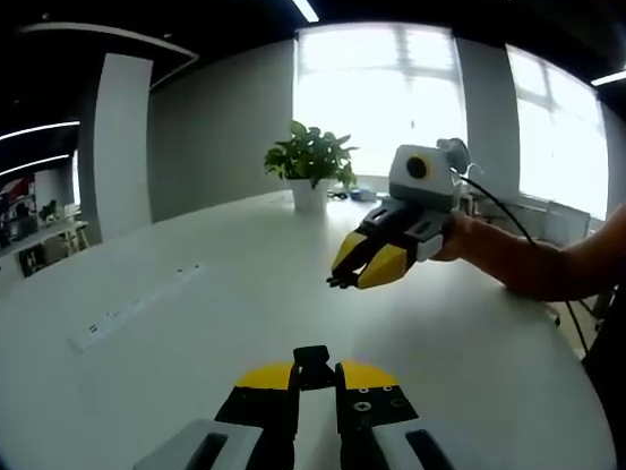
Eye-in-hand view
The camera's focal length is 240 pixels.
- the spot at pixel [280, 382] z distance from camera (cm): 8.2
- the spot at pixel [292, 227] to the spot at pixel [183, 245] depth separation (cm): 15.2
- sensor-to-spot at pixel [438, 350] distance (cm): 19.4
